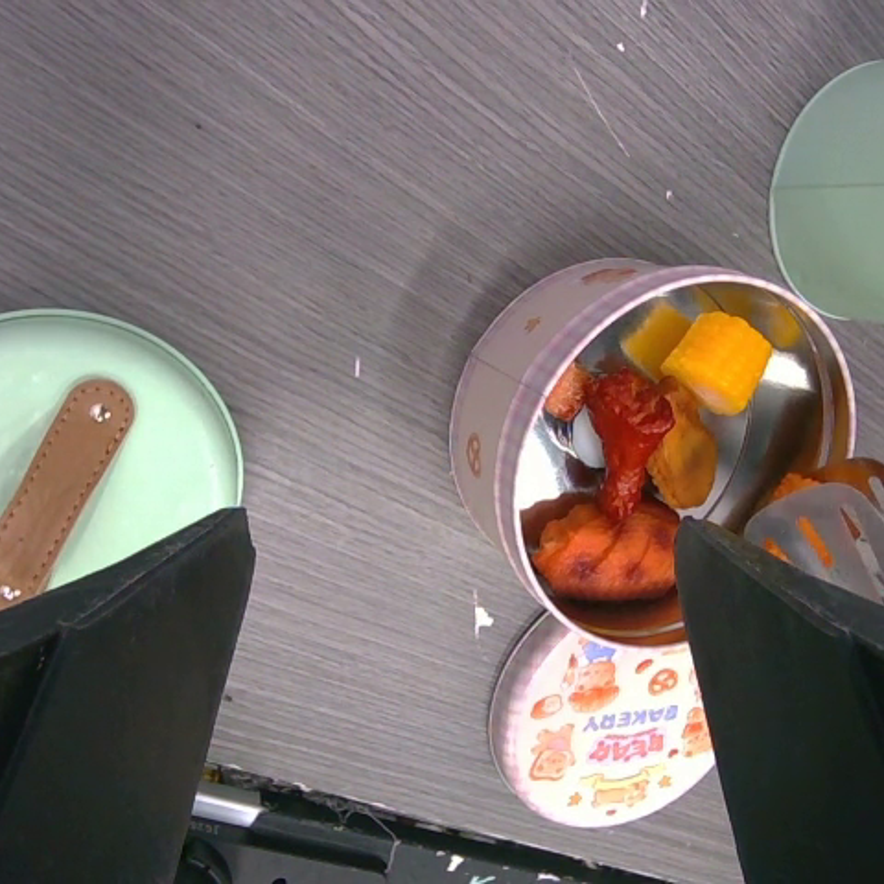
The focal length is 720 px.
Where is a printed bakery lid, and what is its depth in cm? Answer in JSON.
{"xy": [595, 726], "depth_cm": 32.6}
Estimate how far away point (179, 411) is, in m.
0.22
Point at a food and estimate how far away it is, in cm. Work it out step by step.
Pixel: (592, 560)
Endpoints: (605, 516), (605, 601)
Apparent size = 601 - 516 = 85 px
Physical size ≈ 3.3 cm
Distance from the camera = focal length × physical size / apparent size = 720 × 3.3 / 85 = 28.0 cm
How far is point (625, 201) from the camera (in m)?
0.27
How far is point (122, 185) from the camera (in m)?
0.22
